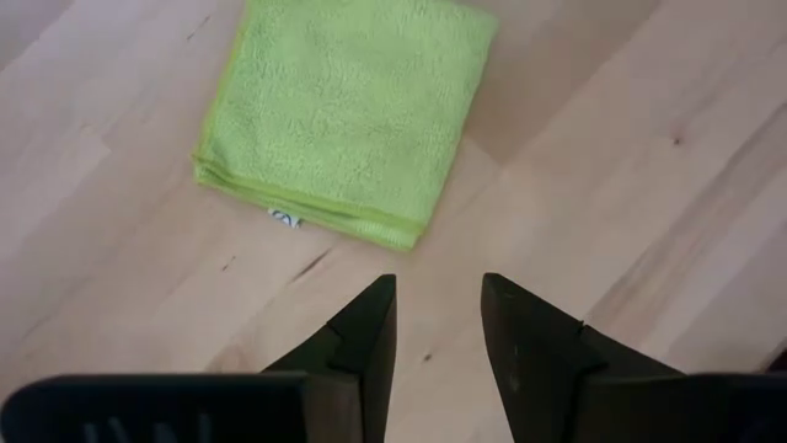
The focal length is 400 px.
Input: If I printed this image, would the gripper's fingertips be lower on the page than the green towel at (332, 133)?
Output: yes
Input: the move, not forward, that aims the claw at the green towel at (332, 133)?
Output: 4.9 cm left, then 2.5 cm up
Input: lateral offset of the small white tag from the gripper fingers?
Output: 7.5 cm left
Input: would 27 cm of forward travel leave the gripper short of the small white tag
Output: no
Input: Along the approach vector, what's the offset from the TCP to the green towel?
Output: 14.8 cm
